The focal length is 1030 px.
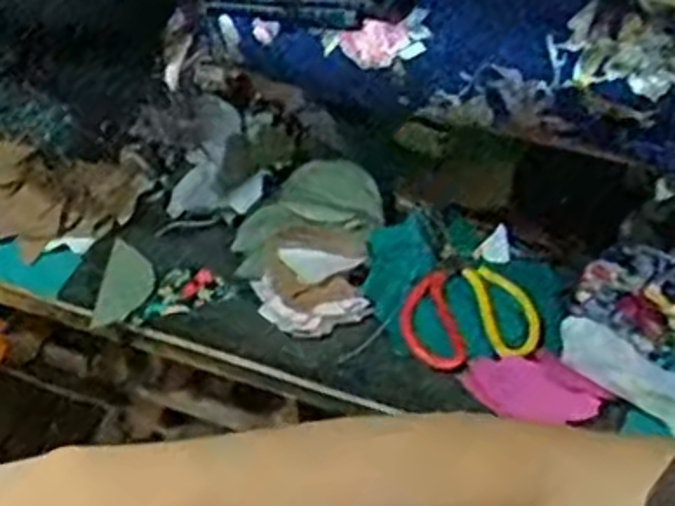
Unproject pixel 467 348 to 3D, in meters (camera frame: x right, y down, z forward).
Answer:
(0.115, 0.085, 0.934)

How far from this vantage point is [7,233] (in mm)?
1051

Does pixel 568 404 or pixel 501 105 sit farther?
pixel 568 404

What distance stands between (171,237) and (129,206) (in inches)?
2.13

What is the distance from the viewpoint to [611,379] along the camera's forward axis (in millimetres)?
894

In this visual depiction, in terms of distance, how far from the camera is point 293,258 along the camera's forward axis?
3.262 feet

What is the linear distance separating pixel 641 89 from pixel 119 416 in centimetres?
83.9

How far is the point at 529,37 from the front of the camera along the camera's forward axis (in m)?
0.741

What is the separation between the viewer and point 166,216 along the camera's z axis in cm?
105.2

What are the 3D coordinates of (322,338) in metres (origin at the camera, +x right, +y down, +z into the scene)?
(-0.014, 0.078, 0.942)

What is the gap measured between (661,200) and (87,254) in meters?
0.573

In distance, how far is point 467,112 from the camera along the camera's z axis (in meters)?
0.783

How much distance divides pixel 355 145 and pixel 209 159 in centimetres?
18.5

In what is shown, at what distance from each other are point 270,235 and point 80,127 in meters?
0.223

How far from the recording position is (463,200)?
116.0 cm

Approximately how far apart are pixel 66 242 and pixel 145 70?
267mm

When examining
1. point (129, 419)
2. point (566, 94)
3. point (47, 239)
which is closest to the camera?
point (566, 94)

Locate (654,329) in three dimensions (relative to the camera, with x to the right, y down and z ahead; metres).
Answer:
(0.271, 0.066, 0.911)

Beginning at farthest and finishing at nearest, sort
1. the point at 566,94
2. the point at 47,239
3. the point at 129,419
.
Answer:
the point at 129,419
the point at 47,239
the point at 566,94

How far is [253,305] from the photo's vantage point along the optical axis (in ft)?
3.178

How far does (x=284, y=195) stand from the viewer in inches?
39.35

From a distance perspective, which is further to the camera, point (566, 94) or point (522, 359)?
point (522, 359)

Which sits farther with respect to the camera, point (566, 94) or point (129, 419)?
point (129, 419)
